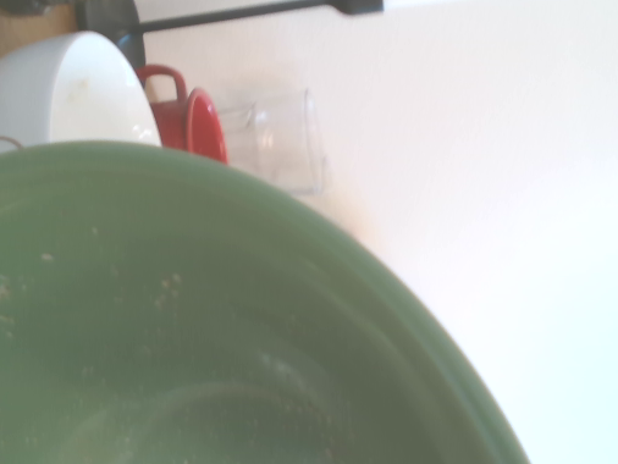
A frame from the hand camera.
[request] Quick check: how far is the surface at (588,329) from the surface at (133,125)? Measure in millimeters. Answer in JSON.
[reply] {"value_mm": 542}
[request] Quick check: how far is the surface at (563,51) from the surface at (357,67)? Measure in millimeters. Answer in JSON.
[reply] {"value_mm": 182}
[request] Quick check: how far is the surface at (430,120) from the surface at (72,98)? Measure in millimeters. Answer in JSON.
[reply] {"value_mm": 396}
[request] Is the surface at (516,348) less than 2000 mm from the camera? Answer in JSON.
[reply] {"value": true}
